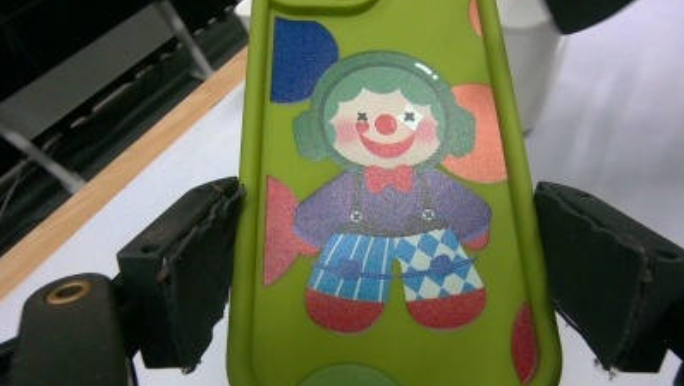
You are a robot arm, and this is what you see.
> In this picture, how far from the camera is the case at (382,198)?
Approximately 0.090 m.
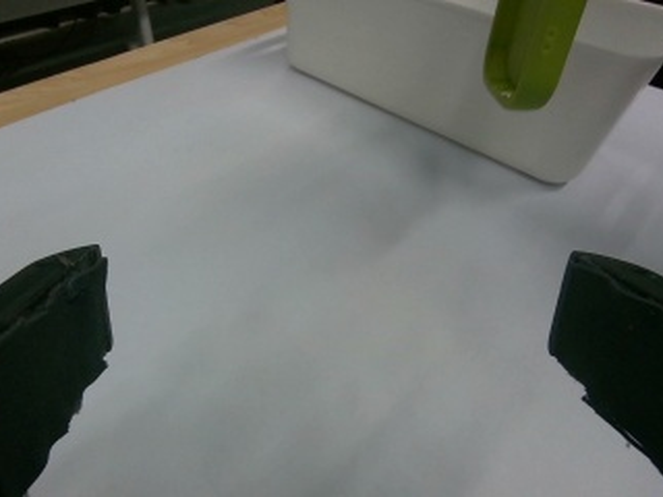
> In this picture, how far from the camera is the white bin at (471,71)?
Approximately 0.308 m.
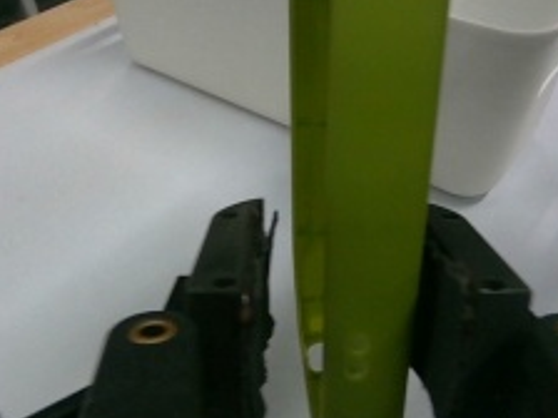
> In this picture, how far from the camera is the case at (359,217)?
Approximately 0.072 m.
